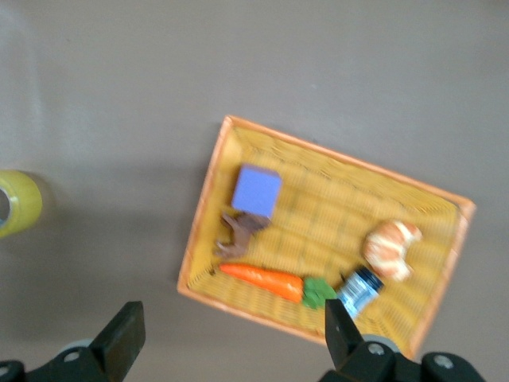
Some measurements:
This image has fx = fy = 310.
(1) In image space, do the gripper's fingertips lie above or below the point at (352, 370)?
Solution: above
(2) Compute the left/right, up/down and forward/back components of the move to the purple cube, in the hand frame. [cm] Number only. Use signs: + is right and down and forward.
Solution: [2, -4, 28]
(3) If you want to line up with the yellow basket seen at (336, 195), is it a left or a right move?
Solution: right
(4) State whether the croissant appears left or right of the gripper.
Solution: right
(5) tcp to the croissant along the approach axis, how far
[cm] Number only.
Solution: 30
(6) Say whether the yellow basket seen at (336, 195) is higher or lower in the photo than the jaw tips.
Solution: higher
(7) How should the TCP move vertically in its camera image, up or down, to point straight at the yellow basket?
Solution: up
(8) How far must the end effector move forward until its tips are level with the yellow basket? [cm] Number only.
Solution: 34
